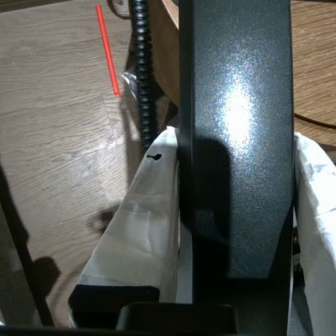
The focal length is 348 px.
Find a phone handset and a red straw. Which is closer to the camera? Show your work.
Phone handset: at (237, 95), depth ≈ 9.3 cm
Red straw: at (108, 51), depth ≈ 85.6 cm
Compare the depths: 9.3 < 85.6
Answer: phone handset
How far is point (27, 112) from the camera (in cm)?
80.3
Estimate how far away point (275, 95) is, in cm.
9.5
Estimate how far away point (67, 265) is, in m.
0.803
